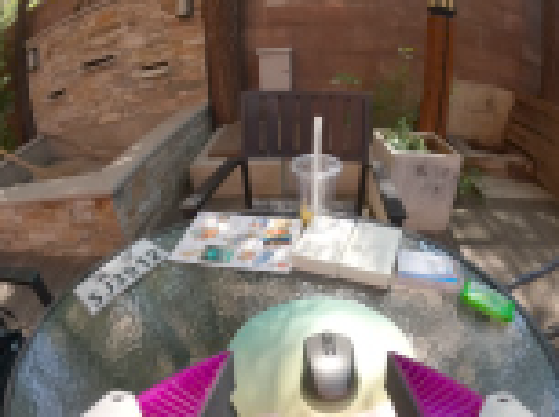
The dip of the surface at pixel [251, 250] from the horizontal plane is 1°.
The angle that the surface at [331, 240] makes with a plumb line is 89°.
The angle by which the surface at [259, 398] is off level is 2°.
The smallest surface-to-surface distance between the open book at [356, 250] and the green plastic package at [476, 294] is 11 cm.
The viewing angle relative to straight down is 60°.
